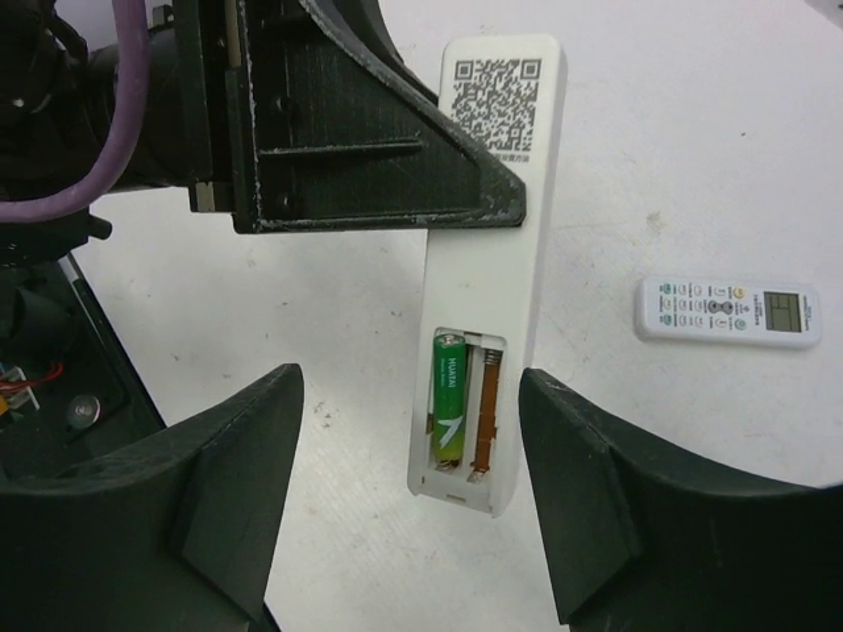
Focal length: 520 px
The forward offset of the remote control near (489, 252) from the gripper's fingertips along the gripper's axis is 3.2cm.
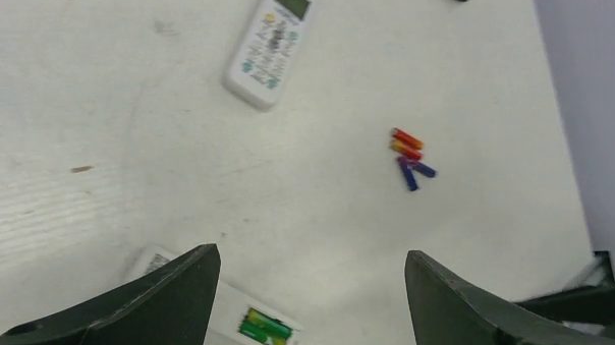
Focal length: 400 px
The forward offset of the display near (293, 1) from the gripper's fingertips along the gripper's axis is 29.6cm.
